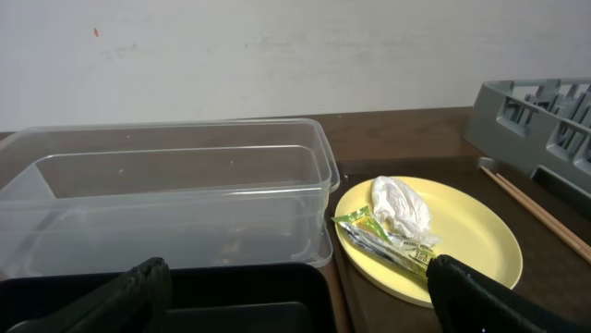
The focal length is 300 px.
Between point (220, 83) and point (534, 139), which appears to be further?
point (220, 83)

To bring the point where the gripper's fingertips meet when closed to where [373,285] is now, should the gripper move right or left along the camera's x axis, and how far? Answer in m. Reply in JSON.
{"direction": "right", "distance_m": 0.071}

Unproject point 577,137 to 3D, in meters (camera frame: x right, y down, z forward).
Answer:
(0.341, -0.036, 0.362)

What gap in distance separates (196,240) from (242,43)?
38.6 centimetres

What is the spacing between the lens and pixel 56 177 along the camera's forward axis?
335mm

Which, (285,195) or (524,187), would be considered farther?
(524,187)

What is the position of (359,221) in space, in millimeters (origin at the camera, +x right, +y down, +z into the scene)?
(66, 59, 322)

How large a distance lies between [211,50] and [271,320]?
1.487ft

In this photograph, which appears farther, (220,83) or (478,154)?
(220,83)

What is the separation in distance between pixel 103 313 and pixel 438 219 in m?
0.352

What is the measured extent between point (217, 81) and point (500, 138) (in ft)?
1.598

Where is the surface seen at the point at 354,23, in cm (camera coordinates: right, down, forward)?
(10.2, -26.1, 54.4)

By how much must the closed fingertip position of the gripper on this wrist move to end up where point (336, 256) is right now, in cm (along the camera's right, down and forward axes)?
(3.9, 5.5, 20.3)

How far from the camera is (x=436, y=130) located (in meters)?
0.569

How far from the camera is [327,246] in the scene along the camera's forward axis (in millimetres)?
311

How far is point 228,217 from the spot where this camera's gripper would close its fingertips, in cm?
16.8

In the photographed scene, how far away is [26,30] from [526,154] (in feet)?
2.546

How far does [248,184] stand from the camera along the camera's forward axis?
1.270 feet

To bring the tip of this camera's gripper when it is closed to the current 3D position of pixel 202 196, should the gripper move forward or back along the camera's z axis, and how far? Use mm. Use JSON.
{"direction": "forward", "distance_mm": 138}

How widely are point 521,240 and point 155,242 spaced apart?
37.8 cm

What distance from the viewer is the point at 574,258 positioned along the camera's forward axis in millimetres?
306

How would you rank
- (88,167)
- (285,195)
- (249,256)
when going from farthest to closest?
(88,167) → (249,256) → (285,195)

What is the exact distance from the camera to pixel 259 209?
25.0cm

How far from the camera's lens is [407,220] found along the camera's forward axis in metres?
0.323

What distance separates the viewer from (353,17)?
1.767 feet

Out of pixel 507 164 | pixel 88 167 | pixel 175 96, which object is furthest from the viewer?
pixel 175 96

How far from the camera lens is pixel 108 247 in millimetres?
261
